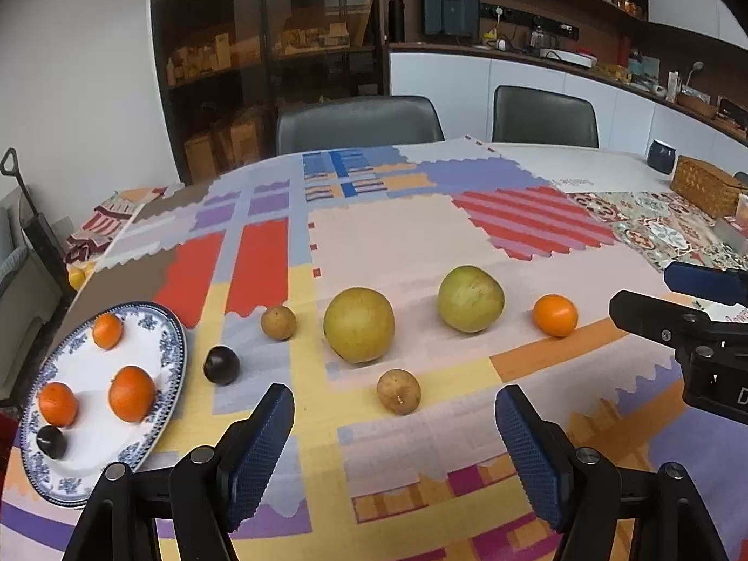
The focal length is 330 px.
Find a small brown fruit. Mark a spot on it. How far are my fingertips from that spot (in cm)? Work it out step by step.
Where the fingertips would meet: at (394, 389), depth ~ 13.1 cm
Small brown fruit: at (399, 392), depth ~ 18.9 cm
Forward = object depth - fingertip depth = 18.9 - 13.1 = 5.8 cm
Right of the fingertips ~ 0.3 cm
Down from the fingertips ~ 1.7 cm
Straight-line distance = sqrt(forward**2 + right**2 + down**2) = sqrt(5.8**2 + 0.3**2 + 1.7**2) = 6.1 cm
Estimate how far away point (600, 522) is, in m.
0.05
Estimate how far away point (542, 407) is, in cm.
19.8
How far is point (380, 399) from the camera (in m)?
0.20
